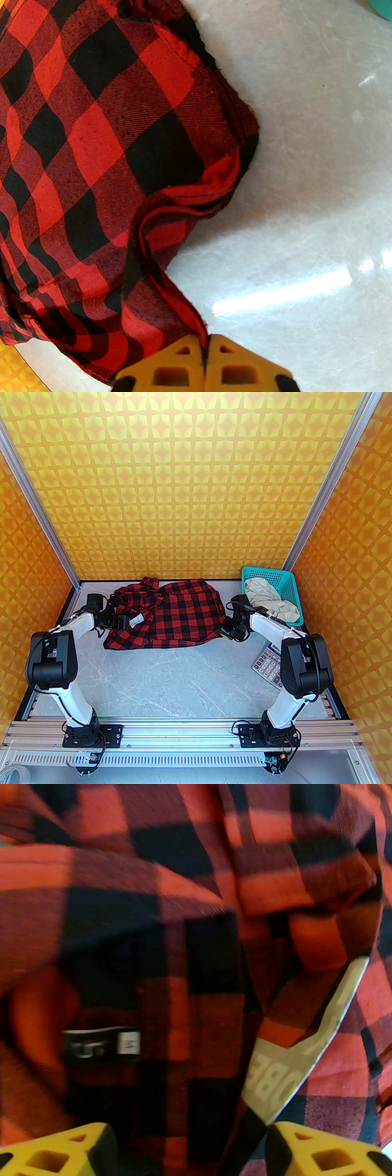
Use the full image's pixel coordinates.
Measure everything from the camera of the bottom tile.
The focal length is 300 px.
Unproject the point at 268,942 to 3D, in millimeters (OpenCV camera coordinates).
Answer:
(40, -21, 163)

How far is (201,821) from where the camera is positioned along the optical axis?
6.09 inches

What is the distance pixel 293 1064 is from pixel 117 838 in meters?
0.133

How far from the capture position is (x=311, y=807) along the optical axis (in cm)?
14.8

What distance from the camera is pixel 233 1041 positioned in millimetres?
132

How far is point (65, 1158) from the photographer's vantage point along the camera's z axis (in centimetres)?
6.5

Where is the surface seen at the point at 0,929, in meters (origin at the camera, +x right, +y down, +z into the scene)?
(-0.074, -0.019, 0.094)

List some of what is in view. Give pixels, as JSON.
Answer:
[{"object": "blurred shirt", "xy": [183, 922]}]

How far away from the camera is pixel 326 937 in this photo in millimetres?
137

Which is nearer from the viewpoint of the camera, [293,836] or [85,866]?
[85,866]

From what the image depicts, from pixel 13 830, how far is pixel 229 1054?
145mm

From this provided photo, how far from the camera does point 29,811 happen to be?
104 mm

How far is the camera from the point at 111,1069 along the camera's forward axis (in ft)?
0.408

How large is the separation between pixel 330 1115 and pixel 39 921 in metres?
0.166

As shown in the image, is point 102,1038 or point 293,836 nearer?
point 102,1038

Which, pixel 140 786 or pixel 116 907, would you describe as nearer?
pixel 116 907

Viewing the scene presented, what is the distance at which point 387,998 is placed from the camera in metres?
0.201

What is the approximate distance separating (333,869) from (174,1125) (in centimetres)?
15.1
